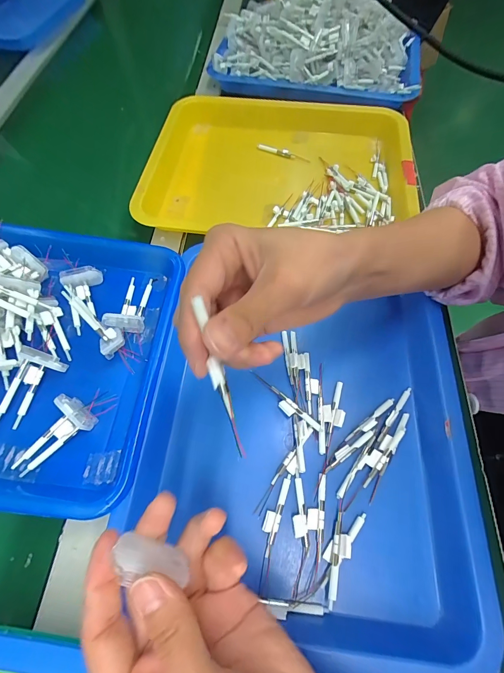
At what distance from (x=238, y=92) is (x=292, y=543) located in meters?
0.62

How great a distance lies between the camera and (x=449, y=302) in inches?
11.50

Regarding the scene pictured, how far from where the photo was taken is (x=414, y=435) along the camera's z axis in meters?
0.28

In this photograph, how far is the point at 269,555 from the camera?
0.24m

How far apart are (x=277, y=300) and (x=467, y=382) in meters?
0.26

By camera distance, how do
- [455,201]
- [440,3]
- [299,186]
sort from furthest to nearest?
[440,3], [299,186], [455,201]

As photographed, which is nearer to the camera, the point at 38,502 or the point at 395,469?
the point at 38,502

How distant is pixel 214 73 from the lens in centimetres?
50.2

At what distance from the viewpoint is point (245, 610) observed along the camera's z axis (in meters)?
0.16

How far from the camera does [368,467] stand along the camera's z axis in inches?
10.44

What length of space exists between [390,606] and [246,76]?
656 mm

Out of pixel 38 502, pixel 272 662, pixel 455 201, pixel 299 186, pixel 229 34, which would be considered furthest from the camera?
pixel 229 34

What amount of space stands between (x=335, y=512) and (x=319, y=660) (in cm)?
8.5

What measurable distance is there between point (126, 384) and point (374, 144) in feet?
1.53

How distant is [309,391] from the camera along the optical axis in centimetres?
29.5

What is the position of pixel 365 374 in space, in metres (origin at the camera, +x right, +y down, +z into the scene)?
(0.109, 0.036, 0.306)

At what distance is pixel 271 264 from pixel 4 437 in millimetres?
264

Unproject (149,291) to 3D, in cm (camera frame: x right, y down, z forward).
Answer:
(-10.7, -4.7, 33.3)

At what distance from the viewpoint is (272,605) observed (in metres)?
0.22

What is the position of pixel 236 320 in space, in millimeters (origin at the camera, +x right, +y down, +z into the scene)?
(-7, -7, 143)

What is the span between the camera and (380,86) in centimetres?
47.4

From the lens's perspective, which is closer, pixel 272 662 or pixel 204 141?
pixel 272 662
